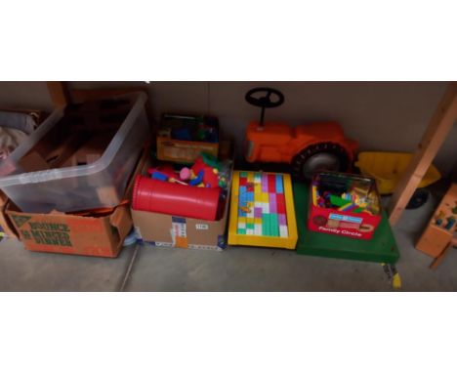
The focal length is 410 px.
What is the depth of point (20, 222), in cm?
167.5
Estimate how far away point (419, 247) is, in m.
1.86
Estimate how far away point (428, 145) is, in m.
1.71
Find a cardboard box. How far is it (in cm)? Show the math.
Pixel: (76, 227)
Edge pixels: (20, 236), (131, 220)
Span in the image = √((131 - 20)² + (236 - 220)²) = 112 px
Actual span ≈ 46.5 cm
Depth = focal length × actual span / span in the image = 410 × 46.5 / 112 = 170.2 cm
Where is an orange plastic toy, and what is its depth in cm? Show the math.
Pixel: (297, 141)
Edge pixels: (250, 123), (352, 163)
Span in the image = √((352 - 250)² + (163 - 123)²) = 110 px
Actual span ≈ 52.1 cm
Depth = focal length × actual span / span in the image = 410 × 52.1 / 110 = 194.2 cm
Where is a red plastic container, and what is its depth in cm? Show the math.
Pixel: (175, 198)
Edge pixels: (133, 192), (217, 205)
Span in the image = √((217 - 133)² + (205 - 192)²) = 85 px
Actual span ≈ 34.9 cm
Depth = focal length × actual span / span in the image = 410 × 34.9 / 85 = 168.3 cm
